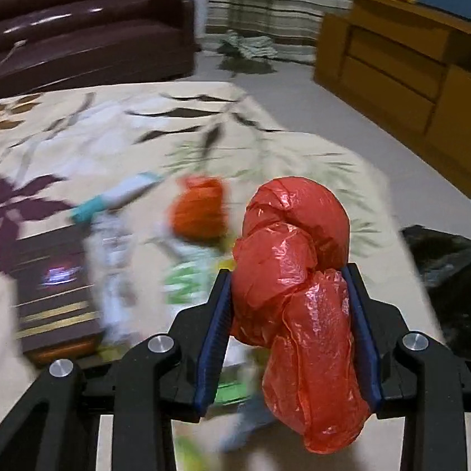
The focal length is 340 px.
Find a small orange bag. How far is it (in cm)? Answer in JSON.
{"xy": [198, 203], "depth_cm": 21.4}
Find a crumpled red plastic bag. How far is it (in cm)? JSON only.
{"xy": [301, 310], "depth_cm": 9.2}
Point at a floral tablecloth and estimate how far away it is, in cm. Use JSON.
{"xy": [3, 181], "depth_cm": 24.3}
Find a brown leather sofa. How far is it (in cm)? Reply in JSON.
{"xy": [47, 14], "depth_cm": 154.7}
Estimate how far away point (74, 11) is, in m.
1.645
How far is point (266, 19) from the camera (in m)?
2.189
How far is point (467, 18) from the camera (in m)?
1.544
